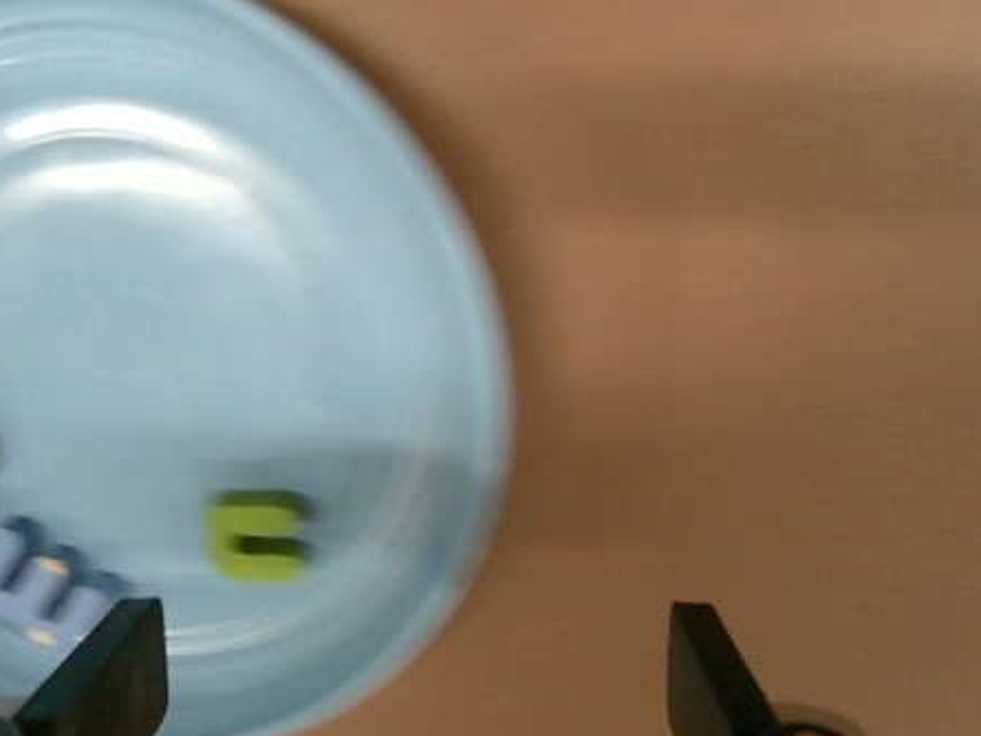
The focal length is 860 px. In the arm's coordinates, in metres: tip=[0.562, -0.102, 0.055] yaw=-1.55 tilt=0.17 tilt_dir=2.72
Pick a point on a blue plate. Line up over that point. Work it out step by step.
Blue plate: pixel (155, 230)
Going straight down, the gripper lands at: (438, 547)
Error right in the picture ≈ -0.068 m
Error up in the picture ≈ 0.074 m
Picture right, in the arm's axes = (cos(yaw), sin(yaw)) = (cos(-1.55), sin(-1.55)) = (0.021, -1.000)
Picture up, in the arm's axes = (-sin(yaw), cos(yaw)) = (1.000, 0.021)
Move = error right × picture right + error up × picture up = -0.068 × (0.021, -1.000) + 0.074 × (1.000, 0.021) = (0.073, 0.070) m
New position = tip + move = (0.562, -0.102) + (0.073, 0.070) = (0.635, -0.032) m
Distance to move = √(0.073² + 0.070²) = 0.101 m
Lined up before the move (within 0.02 m)? 0.101 ≥ 0.02, so no
